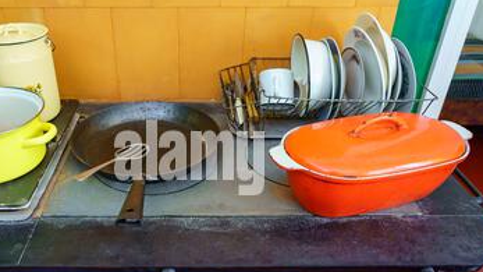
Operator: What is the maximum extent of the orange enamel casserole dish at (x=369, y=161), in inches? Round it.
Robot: approx. 13 inches
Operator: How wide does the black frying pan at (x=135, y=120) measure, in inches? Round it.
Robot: approx. 10 inches
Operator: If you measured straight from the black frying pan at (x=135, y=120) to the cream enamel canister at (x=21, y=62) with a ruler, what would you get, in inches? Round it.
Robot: approx. 11 inches
